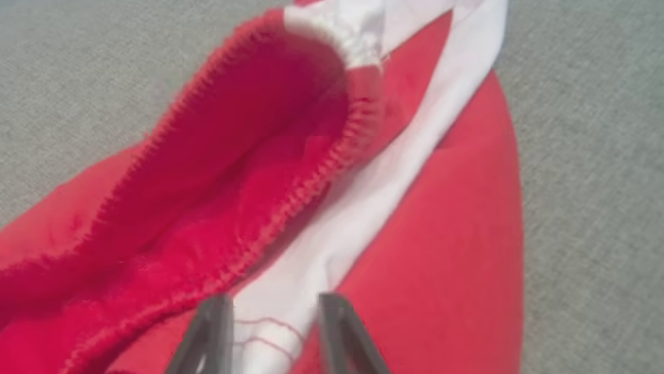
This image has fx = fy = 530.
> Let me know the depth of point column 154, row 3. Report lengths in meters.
around 0.247 m
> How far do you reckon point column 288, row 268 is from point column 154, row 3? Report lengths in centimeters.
around 18.0 cm
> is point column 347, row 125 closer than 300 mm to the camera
yes
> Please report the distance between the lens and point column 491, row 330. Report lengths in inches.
around 4.8 in
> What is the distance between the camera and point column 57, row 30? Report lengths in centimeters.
around 24.5 cm
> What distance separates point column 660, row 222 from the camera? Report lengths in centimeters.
around 16.2 cm
